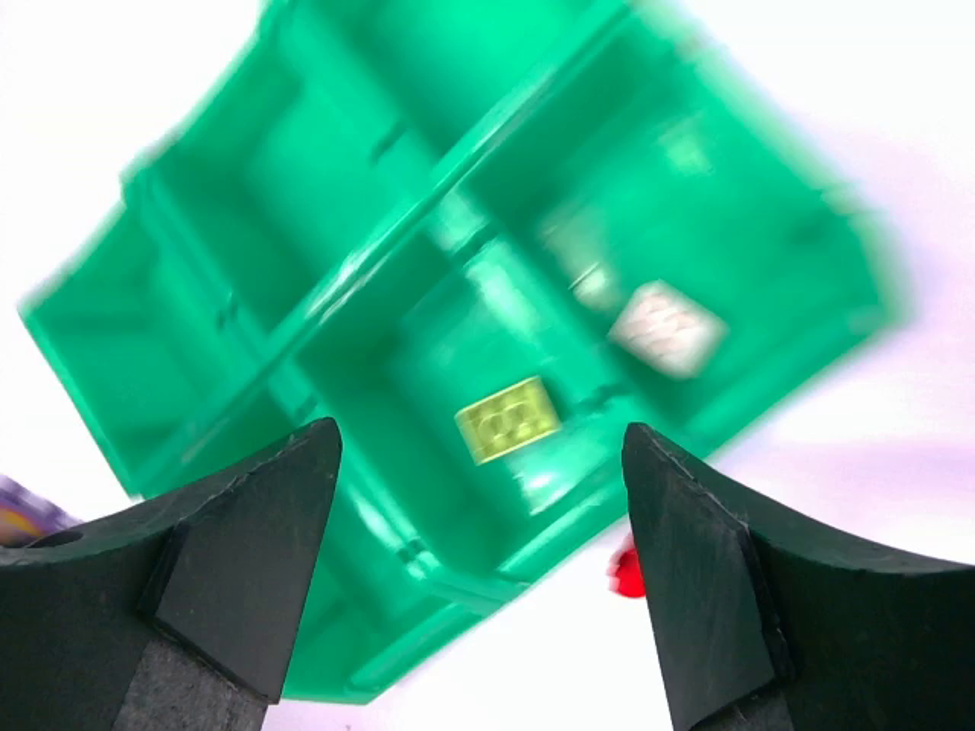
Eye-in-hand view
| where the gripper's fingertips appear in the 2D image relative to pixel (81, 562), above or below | Above. |
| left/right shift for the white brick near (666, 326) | 8.8 centimetres right. |
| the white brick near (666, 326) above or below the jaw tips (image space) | Above. |
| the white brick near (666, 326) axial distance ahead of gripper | 12.5 centimetres. |
